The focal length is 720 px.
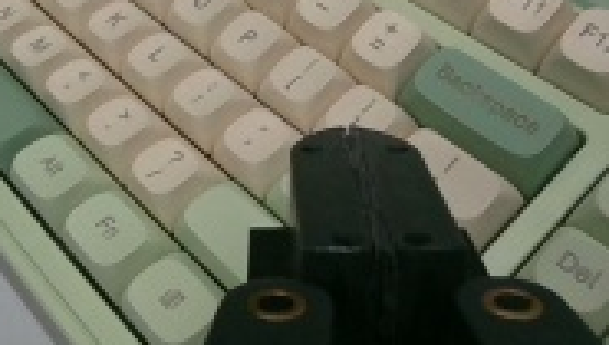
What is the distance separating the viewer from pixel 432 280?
0.08 meters

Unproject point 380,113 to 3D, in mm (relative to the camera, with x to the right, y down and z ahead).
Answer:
(17, -13, 157)

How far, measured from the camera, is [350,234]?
81 mm

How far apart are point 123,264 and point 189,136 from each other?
36mm

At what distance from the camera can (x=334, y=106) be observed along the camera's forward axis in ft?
0.53

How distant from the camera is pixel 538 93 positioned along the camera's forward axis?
15.9 cm

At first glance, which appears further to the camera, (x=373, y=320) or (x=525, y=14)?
(x=525, y=14)

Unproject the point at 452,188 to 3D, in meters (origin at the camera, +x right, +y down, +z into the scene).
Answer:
(0.030, 0.003, 0.145)

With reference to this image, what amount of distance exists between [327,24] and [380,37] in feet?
0.04

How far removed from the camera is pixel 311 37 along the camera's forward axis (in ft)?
0.57

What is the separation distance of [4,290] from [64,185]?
0.128 feet

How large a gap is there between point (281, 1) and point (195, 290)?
0.256 ft

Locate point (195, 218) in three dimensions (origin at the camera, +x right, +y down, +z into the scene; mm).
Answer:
(-23, 10, 150)

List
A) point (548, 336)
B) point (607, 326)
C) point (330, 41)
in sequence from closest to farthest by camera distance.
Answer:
1. point (548, 336)
2. point (607, 326)
3. point (330, 41)

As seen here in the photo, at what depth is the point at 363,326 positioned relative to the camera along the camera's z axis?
0.08 metres

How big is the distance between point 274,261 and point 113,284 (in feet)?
0.23

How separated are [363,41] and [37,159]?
81 mm

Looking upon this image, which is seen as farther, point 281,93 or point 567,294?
point 281,93

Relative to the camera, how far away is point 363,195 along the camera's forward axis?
9.0 centimetres

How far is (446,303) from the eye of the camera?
3.00 inches

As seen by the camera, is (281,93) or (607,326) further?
(281,93)

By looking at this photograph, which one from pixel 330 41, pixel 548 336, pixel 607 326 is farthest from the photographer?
pixel 330 41

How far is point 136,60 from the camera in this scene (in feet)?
0.58
